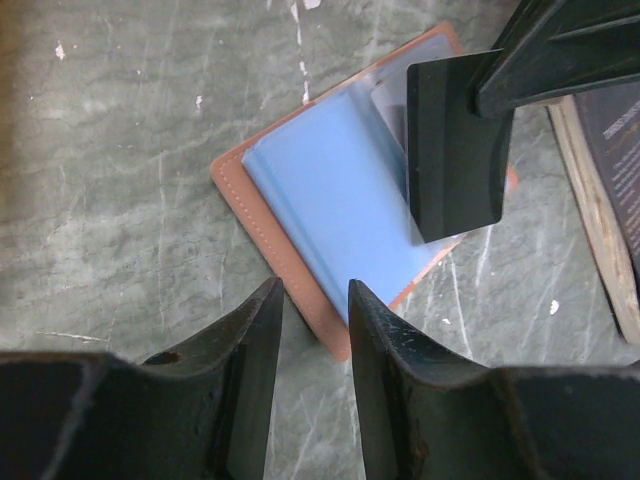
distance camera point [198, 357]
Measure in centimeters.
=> The camera is 7.3 centimeters from point [198, 357].
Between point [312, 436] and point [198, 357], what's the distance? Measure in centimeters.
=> Approximately 12.8 centimeters.
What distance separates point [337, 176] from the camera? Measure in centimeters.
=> I'd estimate 17.3 centimeters.
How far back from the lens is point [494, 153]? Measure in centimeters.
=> Maybe 18.6 centimeters.
